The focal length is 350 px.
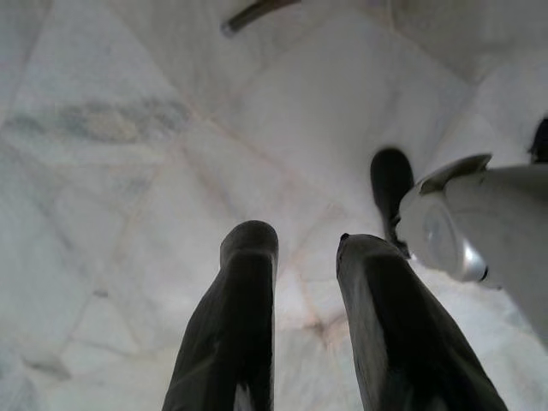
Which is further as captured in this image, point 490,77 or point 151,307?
point 151,307

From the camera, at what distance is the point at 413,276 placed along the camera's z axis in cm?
8.0

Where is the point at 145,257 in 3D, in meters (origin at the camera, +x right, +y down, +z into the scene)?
(-0.270, 0.107, 0.716)

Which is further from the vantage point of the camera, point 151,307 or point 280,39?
point 151,307

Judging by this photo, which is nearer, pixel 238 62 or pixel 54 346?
pixel 238 62

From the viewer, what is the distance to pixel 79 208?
0.71 m

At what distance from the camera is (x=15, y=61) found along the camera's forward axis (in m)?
0.66

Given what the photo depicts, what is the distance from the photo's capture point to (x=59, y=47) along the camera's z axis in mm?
650

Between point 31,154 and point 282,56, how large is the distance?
53.9 cm

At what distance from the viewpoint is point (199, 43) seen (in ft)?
2.04

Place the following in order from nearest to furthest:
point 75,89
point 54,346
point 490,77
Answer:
point 490,77 < point 75,89 < point 54,346

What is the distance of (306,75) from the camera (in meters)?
0.61

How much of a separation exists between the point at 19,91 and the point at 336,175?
0.64m

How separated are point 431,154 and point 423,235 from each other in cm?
33.8

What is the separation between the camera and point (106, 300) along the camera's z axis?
0.75 m

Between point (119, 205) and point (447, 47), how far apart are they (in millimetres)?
667

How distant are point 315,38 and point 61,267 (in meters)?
0.69

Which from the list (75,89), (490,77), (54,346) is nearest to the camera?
(490,77)

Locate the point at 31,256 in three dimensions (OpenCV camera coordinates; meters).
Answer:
(-0.535, 0.111, 0.754)

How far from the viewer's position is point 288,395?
29.09 inches

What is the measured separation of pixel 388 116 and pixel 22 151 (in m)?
0.72

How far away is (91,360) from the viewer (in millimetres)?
791

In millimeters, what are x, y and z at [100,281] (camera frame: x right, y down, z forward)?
(-377, 162, 741)
